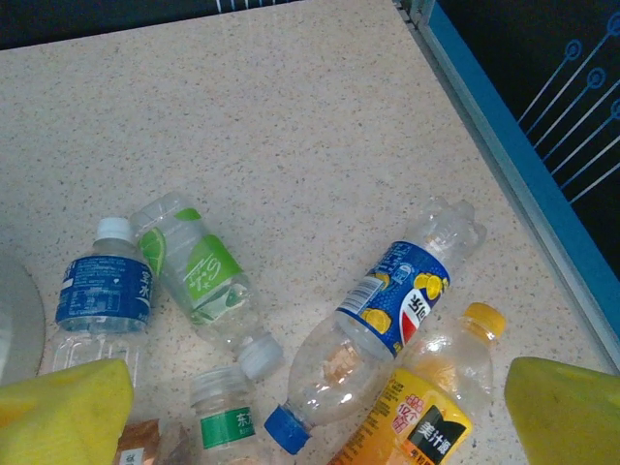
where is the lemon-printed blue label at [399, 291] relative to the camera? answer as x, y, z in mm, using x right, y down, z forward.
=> (64, 40, 277)
